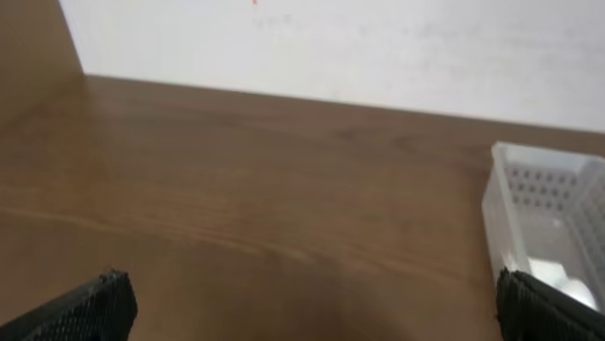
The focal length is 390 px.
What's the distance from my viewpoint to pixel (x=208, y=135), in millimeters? approx. 607 millimeters
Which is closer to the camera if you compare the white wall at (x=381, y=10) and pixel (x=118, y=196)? pixel (x=118, y=196)
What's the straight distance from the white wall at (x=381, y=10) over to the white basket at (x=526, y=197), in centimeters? approx. 33.7 centimeters
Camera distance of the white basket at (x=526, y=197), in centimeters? approx. 47.9 centimeters
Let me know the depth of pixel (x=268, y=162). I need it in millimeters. approx. 561 millimeters
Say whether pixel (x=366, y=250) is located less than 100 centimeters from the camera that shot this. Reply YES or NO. YES
